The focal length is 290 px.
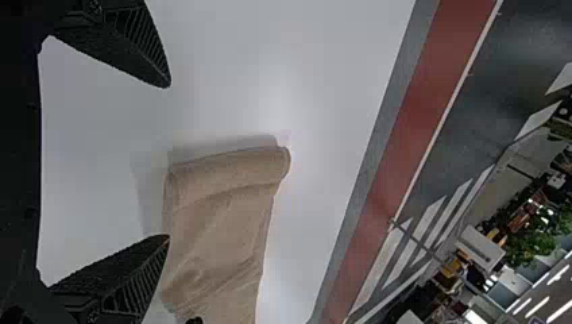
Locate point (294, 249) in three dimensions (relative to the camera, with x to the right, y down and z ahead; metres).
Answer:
(0.019, 0.194, 0.643)

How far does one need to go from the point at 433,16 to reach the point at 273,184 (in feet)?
6.542

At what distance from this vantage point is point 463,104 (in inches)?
114.44

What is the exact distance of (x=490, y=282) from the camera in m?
7.626

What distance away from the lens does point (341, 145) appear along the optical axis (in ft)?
1.742

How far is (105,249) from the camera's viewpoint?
1.145ft

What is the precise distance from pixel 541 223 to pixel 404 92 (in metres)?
7.982

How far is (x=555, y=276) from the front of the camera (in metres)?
6.969

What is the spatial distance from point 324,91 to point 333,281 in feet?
11.073

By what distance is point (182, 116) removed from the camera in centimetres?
31.8

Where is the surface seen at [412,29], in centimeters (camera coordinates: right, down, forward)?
(78.6, -82.3, 181.0)

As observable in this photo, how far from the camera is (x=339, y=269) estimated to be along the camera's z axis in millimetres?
3289

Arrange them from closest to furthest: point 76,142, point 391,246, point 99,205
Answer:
point 76,142 → point 99,205 → point 391,246

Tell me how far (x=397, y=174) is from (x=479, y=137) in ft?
5.794

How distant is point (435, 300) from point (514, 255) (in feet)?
8.033

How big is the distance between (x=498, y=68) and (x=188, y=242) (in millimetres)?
3628

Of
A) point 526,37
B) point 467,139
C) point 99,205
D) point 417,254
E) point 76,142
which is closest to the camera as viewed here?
point 76,142

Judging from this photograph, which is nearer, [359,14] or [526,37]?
[359,14]

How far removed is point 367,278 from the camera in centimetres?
419.9

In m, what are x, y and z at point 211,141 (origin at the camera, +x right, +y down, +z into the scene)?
(-0.092, -0.024, 0.357)

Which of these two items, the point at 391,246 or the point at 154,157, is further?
the point at 391,246

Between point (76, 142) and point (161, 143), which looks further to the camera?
point (161, 143)

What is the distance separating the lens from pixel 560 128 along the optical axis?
6447mm
